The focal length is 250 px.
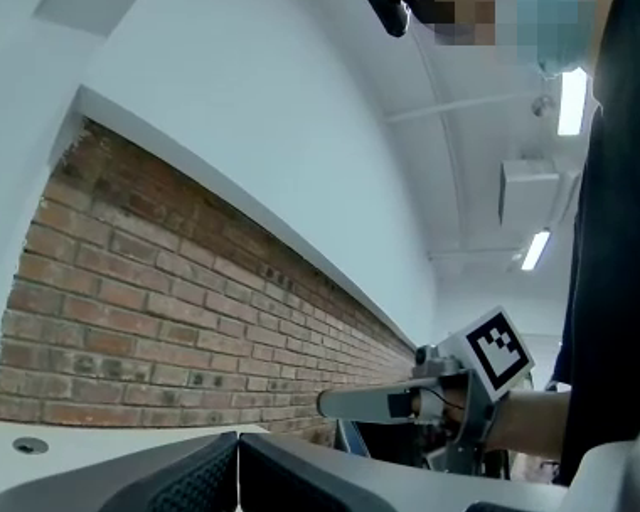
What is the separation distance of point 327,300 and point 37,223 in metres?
1.205

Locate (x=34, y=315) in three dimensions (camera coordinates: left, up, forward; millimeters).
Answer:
(537, -85, 281)

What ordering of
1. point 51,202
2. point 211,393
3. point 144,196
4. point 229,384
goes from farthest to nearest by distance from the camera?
1. point 229,384
2. point 211,393
3. point 144,196
4. point 51,202

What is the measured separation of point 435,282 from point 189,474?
15.831 ft

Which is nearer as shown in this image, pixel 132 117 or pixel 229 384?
pixel 132 117

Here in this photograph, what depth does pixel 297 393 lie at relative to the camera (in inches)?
41.04

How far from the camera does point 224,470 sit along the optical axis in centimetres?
7.1

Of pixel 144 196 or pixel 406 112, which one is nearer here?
pixel 144 196

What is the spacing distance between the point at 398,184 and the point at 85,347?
7.786ft

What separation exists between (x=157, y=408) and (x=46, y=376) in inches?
11.70

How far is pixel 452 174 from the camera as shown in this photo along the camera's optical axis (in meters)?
2.762

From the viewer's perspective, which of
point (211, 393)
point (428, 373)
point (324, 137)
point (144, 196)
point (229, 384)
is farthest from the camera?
point (324, 137)

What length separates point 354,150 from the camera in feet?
4.606

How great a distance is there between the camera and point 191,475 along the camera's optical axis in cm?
5.3

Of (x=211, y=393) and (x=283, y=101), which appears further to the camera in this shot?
(x=283, y=101)

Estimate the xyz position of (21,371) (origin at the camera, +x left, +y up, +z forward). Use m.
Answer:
(0.554, -0.192, 0.230)

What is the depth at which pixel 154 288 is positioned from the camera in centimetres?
53.4

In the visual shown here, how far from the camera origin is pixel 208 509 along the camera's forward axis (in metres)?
0.056

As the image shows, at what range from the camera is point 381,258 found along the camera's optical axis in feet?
5.466

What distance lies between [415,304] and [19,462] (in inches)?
116.77

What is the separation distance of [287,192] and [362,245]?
66.4cm

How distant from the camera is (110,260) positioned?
447 mm

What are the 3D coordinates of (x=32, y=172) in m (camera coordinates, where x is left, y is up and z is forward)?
(0.444, 0.176, 0.253)
